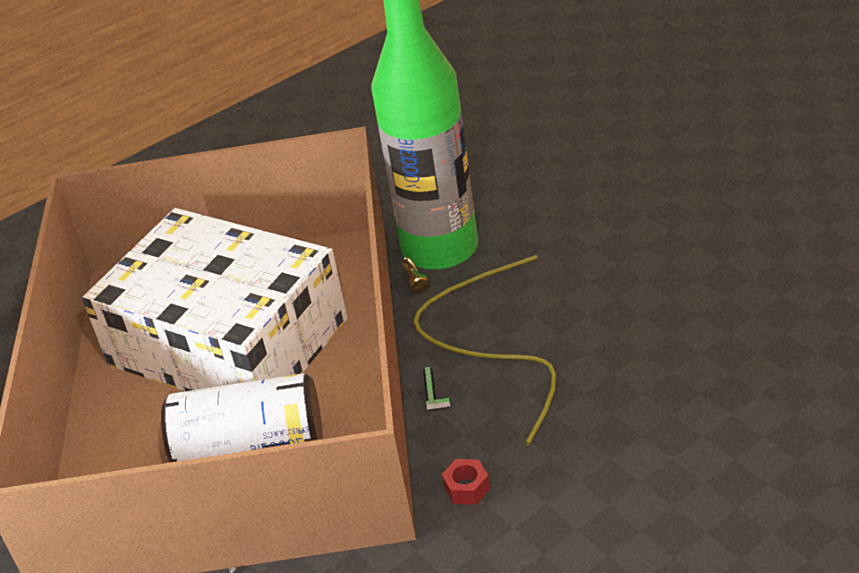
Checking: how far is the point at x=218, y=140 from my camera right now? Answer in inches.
59.1 inches from the camera.
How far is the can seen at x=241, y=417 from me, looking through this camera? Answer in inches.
It's roughly 42.2 inches from the lens.
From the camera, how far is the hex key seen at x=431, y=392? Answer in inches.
That's 45.1 inches.
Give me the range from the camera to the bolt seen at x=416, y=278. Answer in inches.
I'd say 49.0 inches.
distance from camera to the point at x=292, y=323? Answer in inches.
The camera is 45.4 inches from the point at x=292, y=323.
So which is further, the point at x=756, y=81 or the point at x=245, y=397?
The more distant is the point at x=756, y=81.
